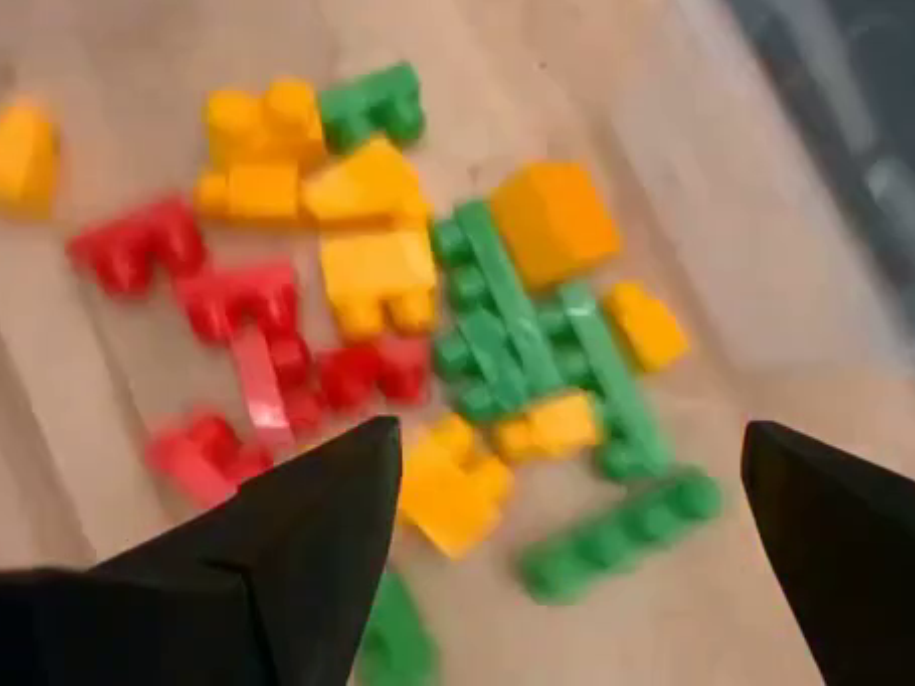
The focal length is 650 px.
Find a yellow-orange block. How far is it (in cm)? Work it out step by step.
Position in the image: (558, 226)
Opposite edges: (523, 170), (580, 272)
Span in pixels = sqrt((580 - 523)^2 + (272 - 170)^2) = 117 px
Physical span ≈ 6.9 cm
Depth = focal length * physical span / span in pixels = 650 * 6.9 / 117 = 38.3 cm
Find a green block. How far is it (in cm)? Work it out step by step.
Position in the image: (588, 554)
Opposite edges: (524, 587), (718, 490)
Span in pixels = sqrt((718 - 524)^2 + (587 - 490)^2) = 217 px
Physical span ≈ 13.0 cm
Depth = focal length * physical span / span in pixels = 650 * 13.0 / 217 = 38.9 cm
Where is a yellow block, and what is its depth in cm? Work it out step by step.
Position in the image: (646, 322)
Opposite edges: (624, 282), (669, 363)
Span in pixels = sqrt((669 - 624)^2 + (363 - 282)^2) = 93 px
Physical span ≈ 5.7 cm
Depth = focal length * physical span / span in pixels = 650 * 5.7 / 93 = 39.8 cm
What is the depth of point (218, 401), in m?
0.369
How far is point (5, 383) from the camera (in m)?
0.349
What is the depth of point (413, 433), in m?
0.379
